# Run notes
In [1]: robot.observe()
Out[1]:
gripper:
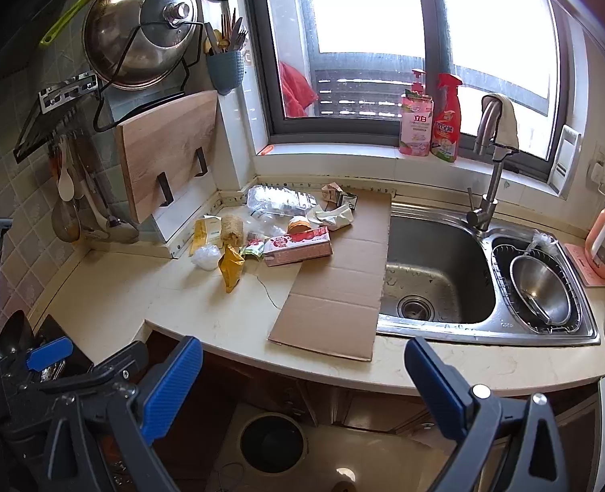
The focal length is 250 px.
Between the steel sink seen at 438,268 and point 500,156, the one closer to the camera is point 500,156.
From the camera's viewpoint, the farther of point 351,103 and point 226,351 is point 351,103.
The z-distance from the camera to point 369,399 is 16.1 inches.
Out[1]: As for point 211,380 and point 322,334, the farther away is point 211,380.
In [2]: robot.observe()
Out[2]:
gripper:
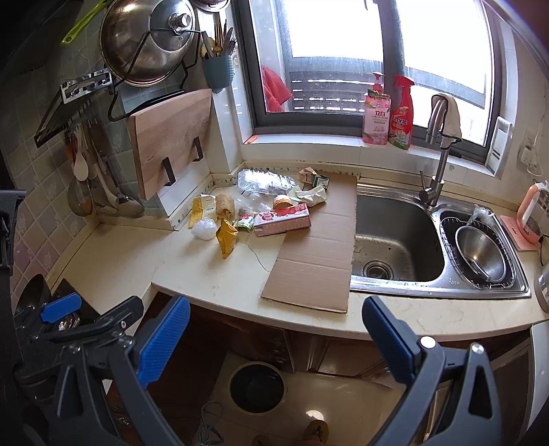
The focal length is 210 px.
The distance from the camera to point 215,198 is 24.1 inches.
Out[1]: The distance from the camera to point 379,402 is 15.9 inches.
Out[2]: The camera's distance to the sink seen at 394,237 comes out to 27.1 inches.
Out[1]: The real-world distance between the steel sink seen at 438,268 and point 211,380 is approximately 33.4 inches.
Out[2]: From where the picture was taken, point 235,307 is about 15.3 inches away.
